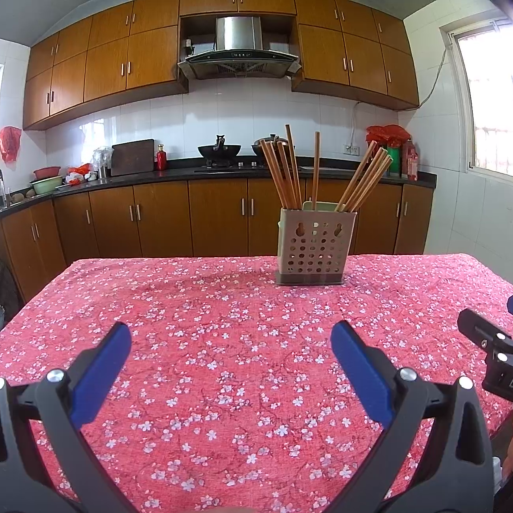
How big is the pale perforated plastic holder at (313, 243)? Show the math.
Actual span ≈ 15.2 cm
Opposite edges: (313, 284), (318, 202)
Apparent span = sqrt((318 - 313)^2 + (284 - 202)^2) = 82 px
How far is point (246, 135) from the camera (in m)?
1.866
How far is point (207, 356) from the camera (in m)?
0.278
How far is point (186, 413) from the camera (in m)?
0.201
